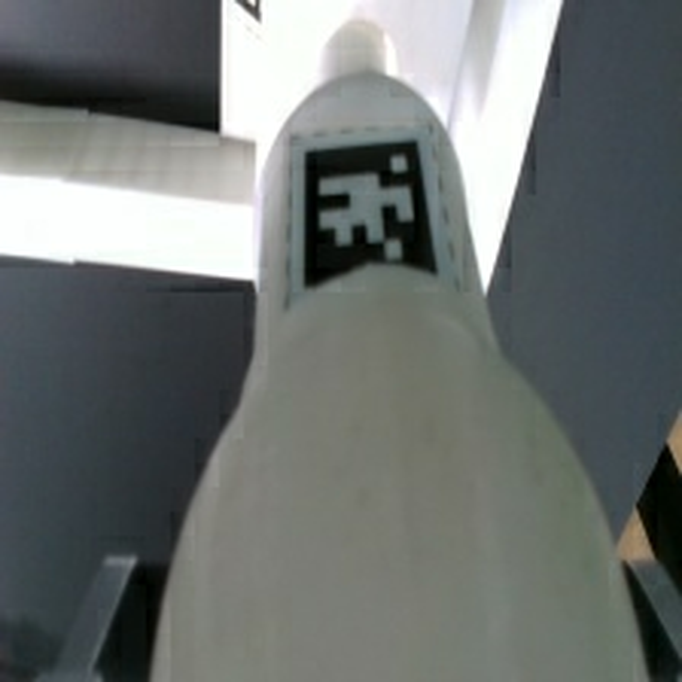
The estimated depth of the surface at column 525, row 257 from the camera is 24.9 centimetres.
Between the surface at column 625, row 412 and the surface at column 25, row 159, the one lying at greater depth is the surface at column 625, row 412.
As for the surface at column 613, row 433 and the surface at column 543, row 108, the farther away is the surface at column 613, row 433.
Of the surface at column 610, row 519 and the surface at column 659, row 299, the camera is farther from the surface at column 610, row 519.
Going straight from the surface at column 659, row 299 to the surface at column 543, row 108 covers 11.0 centimetres.
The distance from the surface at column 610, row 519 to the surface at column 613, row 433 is 5.5 centimetres.
